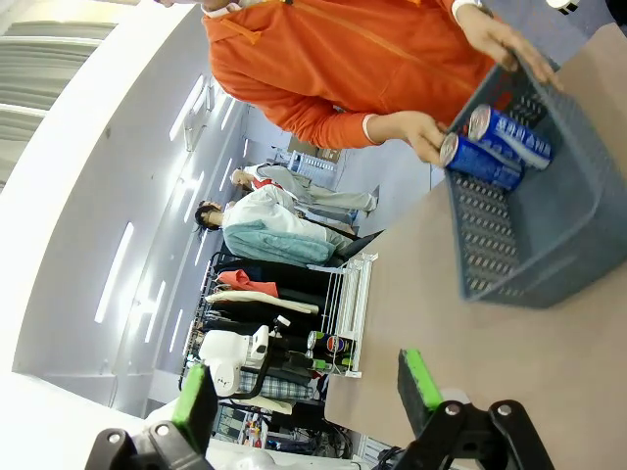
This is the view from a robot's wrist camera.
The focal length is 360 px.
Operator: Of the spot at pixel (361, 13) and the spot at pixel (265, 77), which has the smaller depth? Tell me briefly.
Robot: Going with the spot at pixel (361, 13).
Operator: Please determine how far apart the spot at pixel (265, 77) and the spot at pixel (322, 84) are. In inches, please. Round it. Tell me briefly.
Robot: ~5 inches
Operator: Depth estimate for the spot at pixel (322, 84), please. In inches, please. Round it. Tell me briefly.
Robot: 26 inches, roughly.
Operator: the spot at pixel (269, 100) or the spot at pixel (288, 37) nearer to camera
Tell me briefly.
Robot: Closer: the spot at pixel (288, 37)
